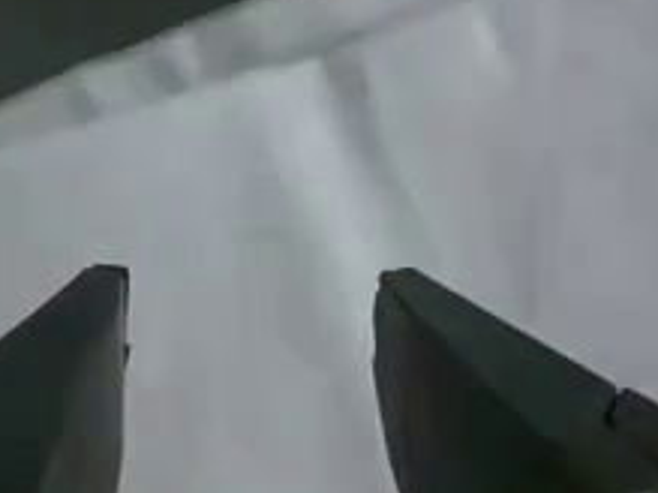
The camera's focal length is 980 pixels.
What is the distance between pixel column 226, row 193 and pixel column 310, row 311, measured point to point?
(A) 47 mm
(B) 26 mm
(B) 26 mm

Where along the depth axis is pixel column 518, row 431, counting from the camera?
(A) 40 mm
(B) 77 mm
(B) 77 mm

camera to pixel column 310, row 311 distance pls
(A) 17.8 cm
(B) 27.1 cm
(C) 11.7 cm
(A) 17.8 cm

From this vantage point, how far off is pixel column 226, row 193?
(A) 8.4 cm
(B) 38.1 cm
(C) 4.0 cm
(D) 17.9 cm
(D) 17.9 cm

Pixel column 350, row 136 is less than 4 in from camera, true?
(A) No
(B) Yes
(A) No

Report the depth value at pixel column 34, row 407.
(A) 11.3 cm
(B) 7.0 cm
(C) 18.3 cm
(B) 7.0 cm

